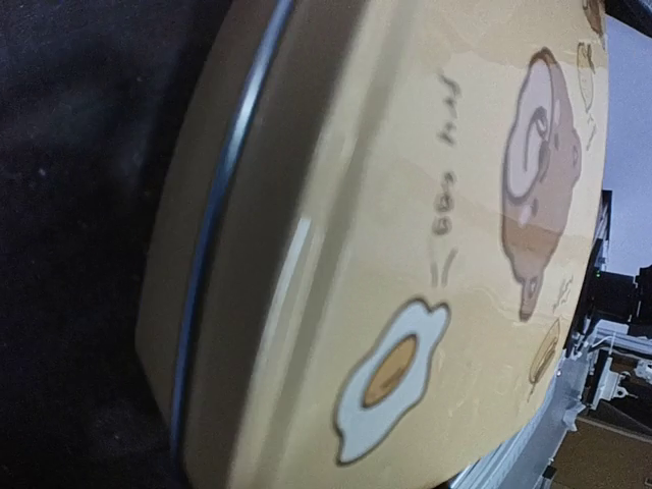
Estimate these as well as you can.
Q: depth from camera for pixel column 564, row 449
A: 1.992 meters.
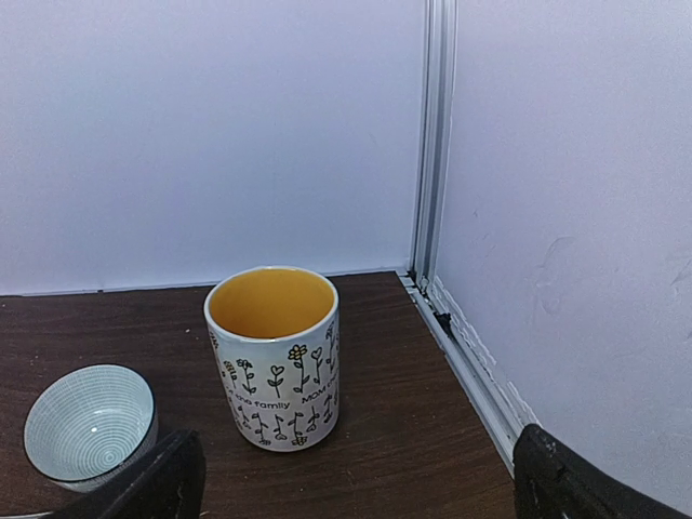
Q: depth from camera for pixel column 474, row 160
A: 0.393 meters.
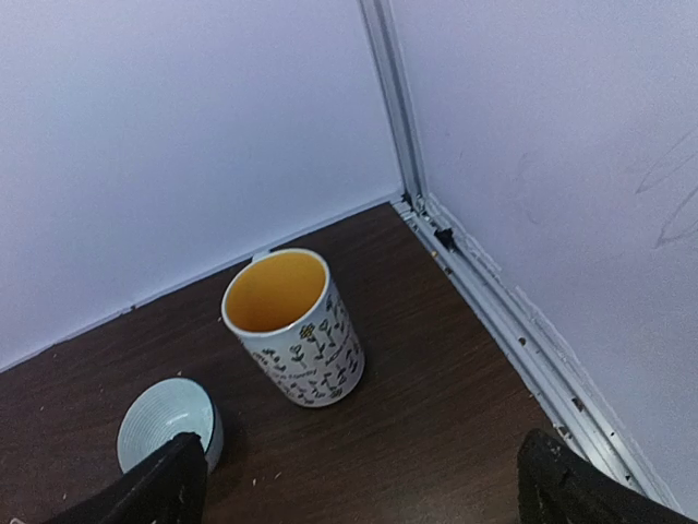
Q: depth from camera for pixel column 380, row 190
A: 0.549 meters.
